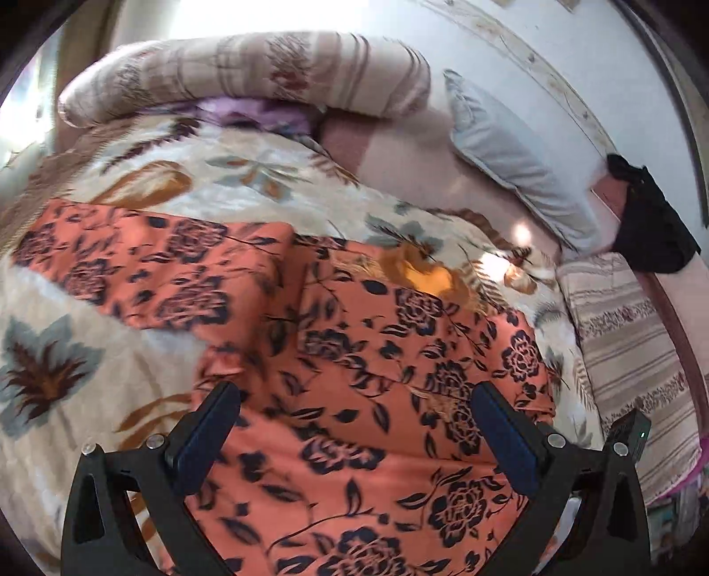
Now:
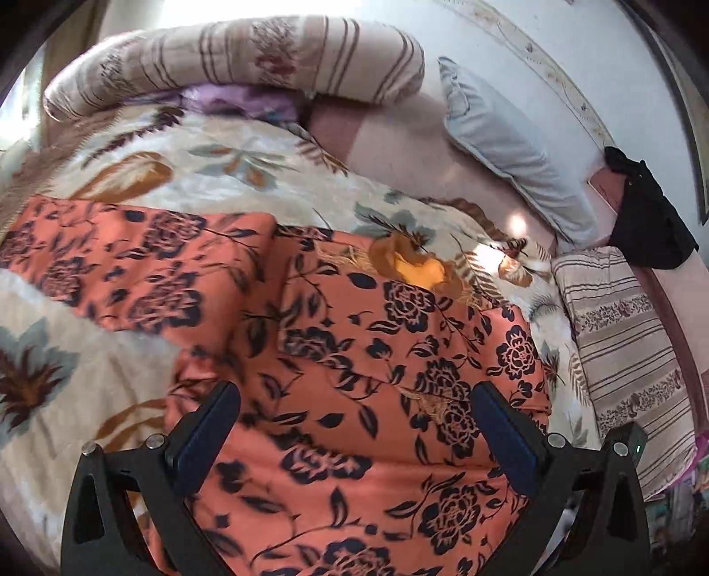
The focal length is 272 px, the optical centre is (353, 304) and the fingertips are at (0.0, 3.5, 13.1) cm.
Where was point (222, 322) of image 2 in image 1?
[249, 322]
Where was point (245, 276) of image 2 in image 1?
[270, 280]
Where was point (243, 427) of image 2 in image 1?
[266, 419]
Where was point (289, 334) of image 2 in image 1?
[308, 335]
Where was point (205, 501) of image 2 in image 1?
[227, 490]
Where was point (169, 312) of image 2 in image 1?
[200, 311]
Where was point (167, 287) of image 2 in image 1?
[194, 289]
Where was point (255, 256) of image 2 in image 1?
[277, 263]
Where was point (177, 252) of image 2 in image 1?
[200, 257]
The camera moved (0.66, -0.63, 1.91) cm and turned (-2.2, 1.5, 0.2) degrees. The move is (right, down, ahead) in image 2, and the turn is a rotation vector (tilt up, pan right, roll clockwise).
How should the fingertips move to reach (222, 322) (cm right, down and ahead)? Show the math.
Same point in image 1: (249, 322)
Lens distortion: too large to triangulate
Depth ≈ 16.7 cm
Right of the camera ≈ -8.8 cm
Down from the camera ≈ 1.2 cm
From the fingertips = (right, down, depth) − fingertips = (-8.8, 1.2, 16.7) − (0.0, 3.5, 13.1) = (-8.8, -2.3, 3.6) cm
Would the fingertips close on that exact spot? no
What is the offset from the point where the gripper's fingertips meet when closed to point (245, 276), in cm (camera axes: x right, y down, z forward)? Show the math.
Same point in image 1: (270, 280)
Lens distortion: too large to triangulate
Depth ≈ 20.0 cm
Right of the camera ≈ -8.4 cm
Down from the camera ≈ -2.2 cm
From the fingertips = (right, down, depth) − fingertips = (-8.4, -2.2, 20.0) − (0.0, 3.5, 13.1) = (-8.4, -5.7, 6.9) cm
Would the fingertips close on that exact spot? no
